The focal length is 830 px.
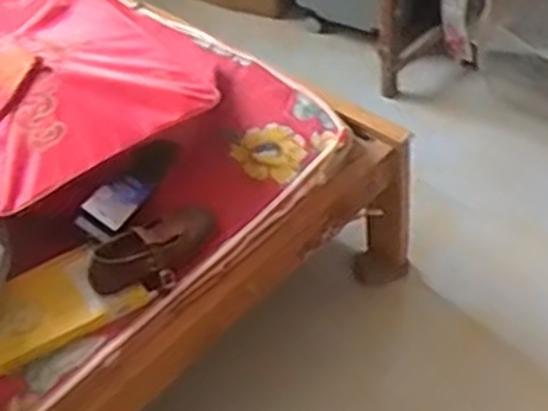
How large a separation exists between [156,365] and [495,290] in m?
0.818

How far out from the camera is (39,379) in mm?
1161

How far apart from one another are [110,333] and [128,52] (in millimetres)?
533

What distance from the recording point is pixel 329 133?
150.0cm

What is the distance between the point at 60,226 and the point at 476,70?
1.236 m

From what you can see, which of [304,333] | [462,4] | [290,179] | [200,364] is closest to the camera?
[200,364]

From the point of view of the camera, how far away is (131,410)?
1223mm

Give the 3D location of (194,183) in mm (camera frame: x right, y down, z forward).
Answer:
(-130, -37, 1357)

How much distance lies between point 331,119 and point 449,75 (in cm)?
72.0

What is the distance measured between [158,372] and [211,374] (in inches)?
3.61

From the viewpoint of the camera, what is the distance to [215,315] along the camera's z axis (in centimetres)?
131.5

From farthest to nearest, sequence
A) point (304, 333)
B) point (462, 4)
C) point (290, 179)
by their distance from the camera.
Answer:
point (462, 4)
point (304, 333)
point (290, 179)

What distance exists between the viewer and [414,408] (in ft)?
5.427

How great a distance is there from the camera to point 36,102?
1349 millimetres

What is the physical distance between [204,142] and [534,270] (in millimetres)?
772

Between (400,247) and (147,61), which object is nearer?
(147,61)

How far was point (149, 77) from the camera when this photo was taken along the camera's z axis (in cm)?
143.4

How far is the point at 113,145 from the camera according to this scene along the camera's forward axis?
1351mm

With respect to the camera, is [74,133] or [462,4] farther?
[462,4]

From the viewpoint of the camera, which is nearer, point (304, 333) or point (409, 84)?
point (304, 333)

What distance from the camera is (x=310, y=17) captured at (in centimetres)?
238.4

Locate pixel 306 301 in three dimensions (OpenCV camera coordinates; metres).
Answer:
(0.065, 0.193, 1.669)

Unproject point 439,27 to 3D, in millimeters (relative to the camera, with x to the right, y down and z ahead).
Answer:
(425, -458, 2099)
